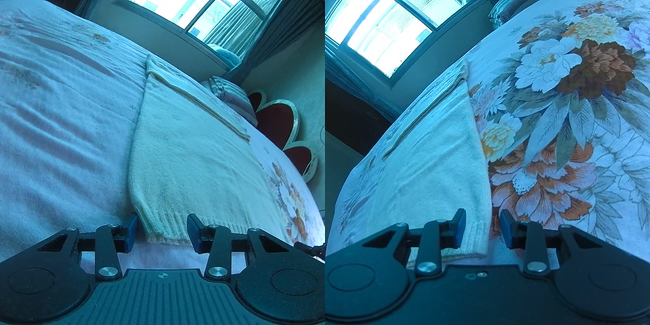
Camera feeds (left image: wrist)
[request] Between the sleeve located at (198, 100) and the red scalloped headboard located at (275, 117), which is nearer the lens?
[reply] sleeve
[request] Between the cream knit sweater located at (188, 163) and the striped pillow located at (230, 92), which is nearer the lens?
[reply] cream knit sweater
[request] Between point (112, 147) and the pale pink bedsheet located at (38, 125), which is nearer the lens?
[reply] pale pink bedsheet located at (38, 125)
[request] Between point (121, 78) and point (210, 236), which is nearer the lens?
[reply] point (210, 236)
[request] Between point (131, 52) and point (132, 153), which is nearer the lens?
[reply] point (132, 153)
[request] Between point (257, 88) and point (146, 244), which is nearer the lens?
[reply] point (146, 244)
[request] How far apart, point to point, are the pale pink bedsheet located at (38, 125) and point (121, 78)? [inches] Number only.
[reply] 8.8
